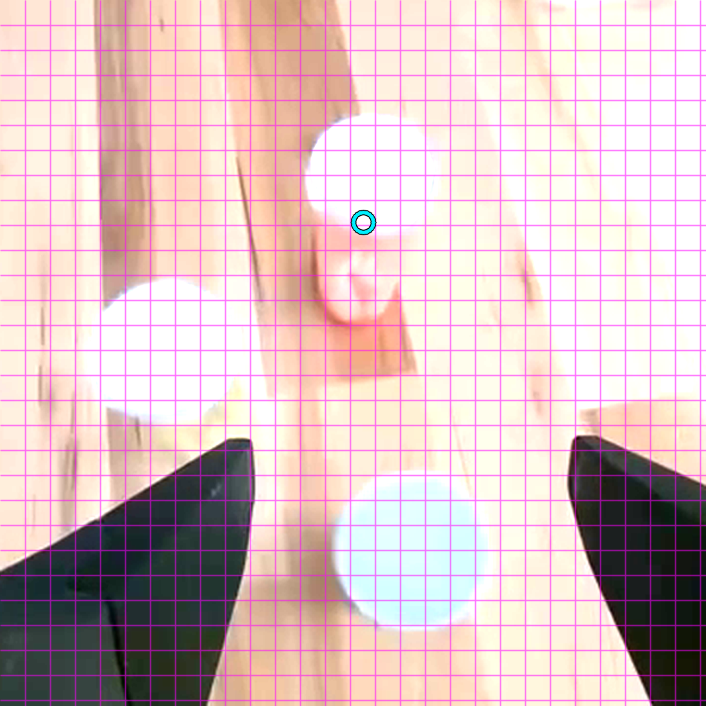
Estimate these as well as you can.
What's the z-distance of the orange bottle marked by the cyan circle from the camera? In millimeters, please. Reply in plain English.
The distance between the lens and the orange bottle marked by the cyan circle is 131mm.
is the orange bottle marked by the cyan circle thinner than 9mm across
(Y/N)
N.
